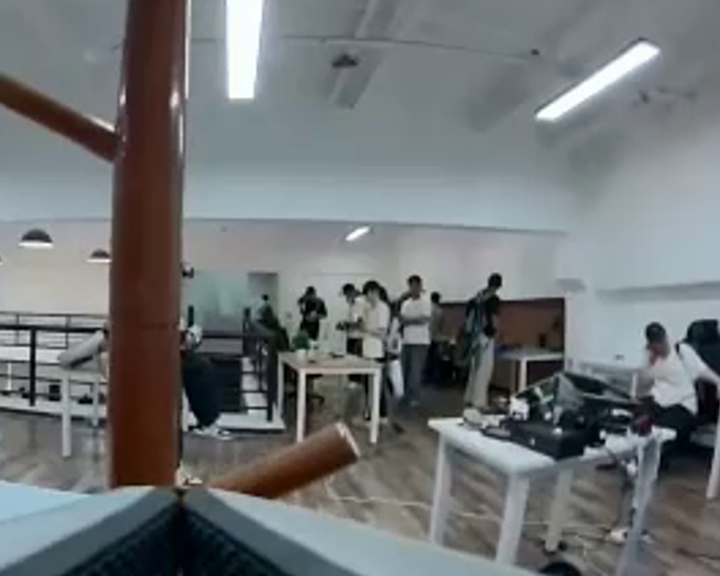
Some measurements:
The range from the camera to the pole @ (148, 211) is 15 cm.
In camera coordinates, the point at (339, 159) has a depth of 437 cm.
The point at (478, 506) is at a depth of 273 cm.
Judging by eye, the point at (424, 522) is 246 cm from the camera.
Along the camera's viewing axis, the point at (345, 154) is 439 cm out.
Looking through the camera, the point at (9, 197) is about 321 cm away.
The distance between the lens and the point at (325, 129) is 433 cm.
